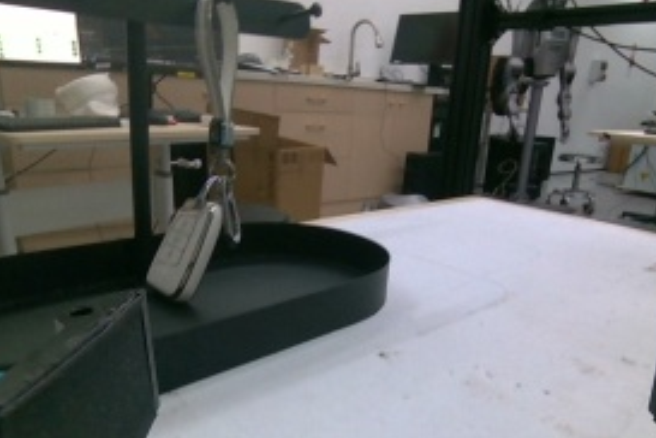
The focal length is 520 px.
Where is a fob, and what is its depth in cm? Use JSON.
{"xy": [186, 246], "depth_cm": 33.5}
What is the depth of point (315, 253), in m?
0.44
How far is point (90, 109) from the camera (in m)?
1.63
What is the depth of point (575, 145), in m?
4.08
